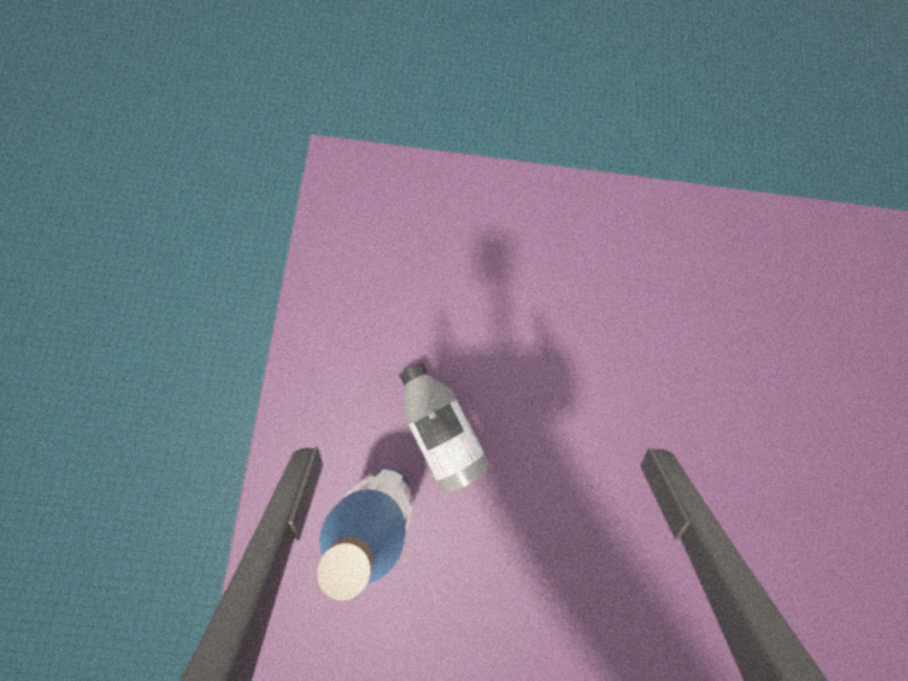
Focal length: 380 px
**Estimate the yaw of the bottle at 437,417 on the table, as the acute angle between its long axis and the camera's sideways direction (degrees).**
62 deg

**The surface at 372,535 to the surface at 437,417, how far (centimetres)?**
14.1 centimetres

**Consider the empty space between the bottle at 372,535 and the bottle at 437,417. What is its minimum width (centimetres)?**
2.8 centimetres

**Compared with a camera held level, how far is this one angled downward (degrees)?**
79 deg

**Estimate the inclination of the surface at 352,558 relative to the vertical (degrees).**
90 deg

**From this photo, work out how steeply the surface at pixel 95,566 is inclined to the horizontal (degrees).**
0 deg

